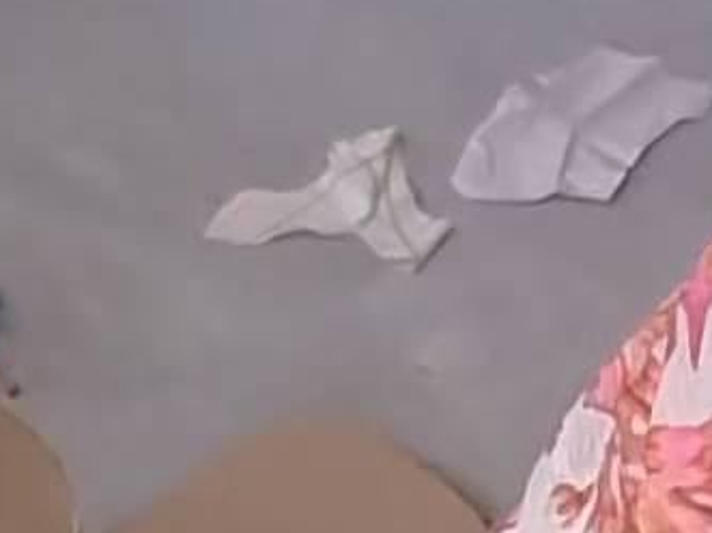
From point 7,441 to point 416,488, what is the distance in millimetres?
295

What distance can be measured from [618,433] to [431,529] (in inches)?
32.18

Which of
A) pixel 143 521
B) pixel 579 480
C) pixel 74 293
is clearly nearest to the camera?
pixel 579 480

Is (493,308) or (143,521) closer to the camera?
(143,521)

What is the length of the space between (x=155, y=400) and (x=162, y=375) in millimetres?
28

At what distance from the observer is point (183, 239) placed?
1.230 metres

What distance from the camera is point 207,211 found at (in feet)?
4.103

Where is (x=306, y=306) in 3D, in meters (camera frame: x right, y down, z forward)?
(-0.040, 0.033, 1.226)

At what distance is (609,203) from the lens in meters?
1.247

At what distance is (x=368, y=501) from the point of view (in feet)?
3.626

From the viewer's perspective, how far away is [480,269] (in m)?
1.241

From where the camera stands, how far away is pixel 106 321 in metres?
1.185

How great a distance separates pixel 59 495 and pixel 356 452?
0.212 meters

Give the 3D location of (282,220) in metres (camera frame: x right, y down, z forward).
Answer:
(-0.060, -0.038, 1.256)

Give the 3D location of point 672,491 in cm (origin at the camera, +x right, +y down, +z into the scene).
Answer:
(6.0, 4.3, 27.9)

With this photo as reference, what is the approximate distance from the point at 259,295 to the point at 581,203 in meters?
0.279

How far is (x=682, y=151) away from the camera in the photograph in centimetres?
130.6

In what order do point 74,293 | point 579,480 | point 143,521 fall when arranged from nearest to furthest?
point 579,480, point 143,521, point 74,293

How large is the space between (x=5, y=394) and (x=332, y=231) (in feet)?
0.971

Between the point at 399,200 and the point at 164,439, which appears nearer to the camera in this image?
the point at 164,439

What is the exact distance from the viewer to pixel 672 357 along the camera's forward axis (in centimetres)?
29.4

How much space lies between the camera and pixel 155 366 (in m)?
1.175

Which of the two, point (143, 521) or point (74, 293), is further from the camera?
point (74, 293)
